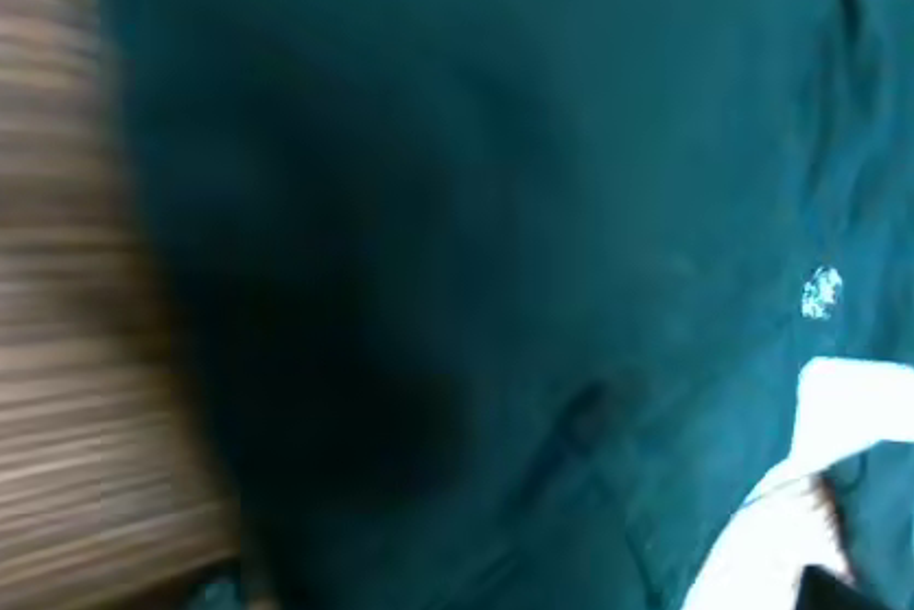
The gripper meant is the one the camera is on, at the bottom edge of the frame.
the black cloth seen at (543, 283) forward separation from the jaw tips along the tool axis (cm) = 5.9
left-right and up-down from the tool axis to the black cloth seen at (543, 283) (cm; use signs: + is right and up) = [0.5, 2.3]
